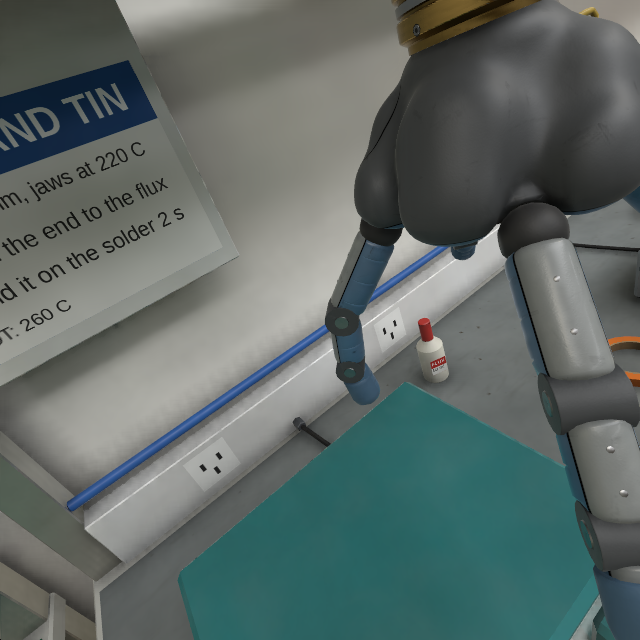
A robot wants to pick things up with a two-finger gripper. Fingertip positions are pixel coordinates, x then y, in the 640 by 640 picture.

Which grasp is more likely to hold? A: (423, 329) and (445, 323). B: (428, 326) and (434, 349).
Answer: B

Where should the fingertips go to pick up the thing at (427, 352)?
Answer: [[409, 344], [446, 336]]

